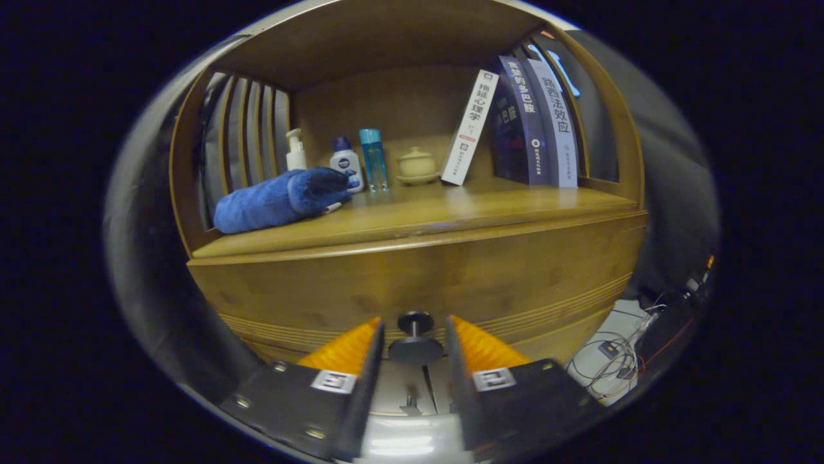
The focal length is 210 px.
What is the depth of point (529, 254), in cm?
13.6
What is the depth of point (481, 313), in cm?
15.2
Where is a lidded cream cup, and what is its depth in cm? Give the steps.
Location: (417, 165)
Opposite edges: (398, 166), (435, 166)
Apparent size = 435 − 398 = 37 px
True size ≈ 6.6 cm
Depth = focal length × true size / apparent size = 210 × 6.6 / 37 = 37.5 cm
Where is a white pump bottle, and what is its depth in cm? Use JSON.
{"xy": [295, 150], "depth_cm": 34.2}
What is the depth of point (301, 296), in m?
0.143
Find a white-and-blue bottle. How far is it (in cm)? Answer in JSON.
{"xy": [346, 164], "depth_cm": 38.0}
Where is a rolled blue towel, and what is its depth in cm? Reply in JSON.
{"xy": [280, 200], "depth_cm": 18.1}
